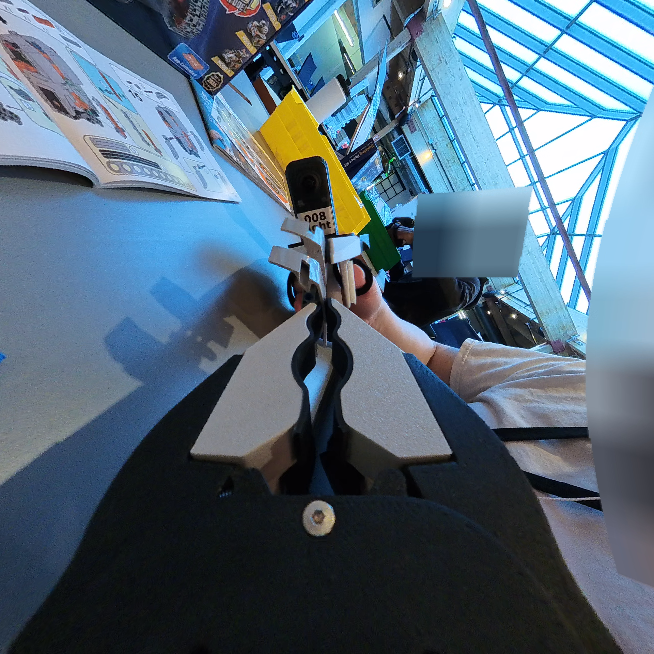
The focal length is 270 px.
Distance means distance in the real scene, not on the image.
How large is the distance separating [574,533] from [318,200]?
37.6cm

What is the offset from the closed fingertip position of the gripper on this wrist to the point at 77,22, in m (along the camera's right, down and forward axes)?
(-0.198, -0.228, 0.066)

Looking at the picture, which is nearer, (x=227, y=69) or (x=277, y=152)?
(x=227, y=69)

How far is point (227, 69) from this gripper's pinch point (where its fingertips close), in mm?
431

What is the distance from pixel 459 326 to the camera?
205.2 cm

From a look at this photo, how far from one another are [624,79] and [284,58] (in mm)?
6322

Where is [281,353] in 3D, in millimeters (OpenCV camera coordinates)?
(-16, 9, 96)

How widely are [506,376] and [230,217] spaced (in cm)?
40.5

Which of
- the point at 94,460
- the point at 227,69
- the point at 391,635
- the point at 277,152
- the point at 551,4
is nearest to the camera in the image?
the point at 391,635

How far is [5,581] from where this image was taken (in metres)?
0.076

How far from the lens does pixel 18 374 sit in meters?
0.097

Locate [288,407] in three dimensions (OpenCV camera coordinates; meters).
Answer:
(-0.011, 0.022, 0.076)

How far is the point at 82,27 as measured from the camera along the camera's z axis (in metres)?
0.221

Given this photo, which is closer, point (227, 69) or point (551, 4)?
point (227, 69)

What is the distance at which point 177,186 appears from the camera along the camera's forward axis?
216 millimetres

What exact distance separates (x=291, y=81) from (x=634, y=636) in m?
3.700

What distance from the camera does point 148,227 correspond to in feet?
0.598

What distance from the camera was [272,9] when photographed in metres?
0.334

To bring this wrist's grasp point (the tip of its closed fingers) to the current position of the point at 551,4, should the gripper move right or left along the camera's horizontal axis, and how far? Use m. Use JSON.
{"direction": "right", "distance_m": 3.784}

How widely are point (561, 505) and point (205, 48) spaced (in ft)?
2.021

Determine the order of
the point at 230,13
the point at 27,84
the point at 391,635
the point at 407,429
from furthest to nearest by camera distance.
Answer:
the point at 230,13, the point at 27,84, the point at 407,429, the point at 391,635

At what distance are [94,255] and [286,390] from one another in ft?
0.444

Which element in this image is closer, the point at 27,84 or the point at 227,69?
the point at 27,84

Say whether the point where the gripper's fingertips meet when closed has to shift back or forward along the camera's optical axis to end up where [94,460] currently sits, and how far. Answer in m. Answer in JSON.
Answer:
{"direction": "back", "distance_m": 0.048}

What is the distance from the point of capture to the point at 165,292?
0.170 metres

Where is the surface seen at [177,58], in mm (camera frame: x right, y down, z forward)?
(-180, -324, 331)

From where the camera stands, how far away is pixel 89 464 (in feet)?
0.337
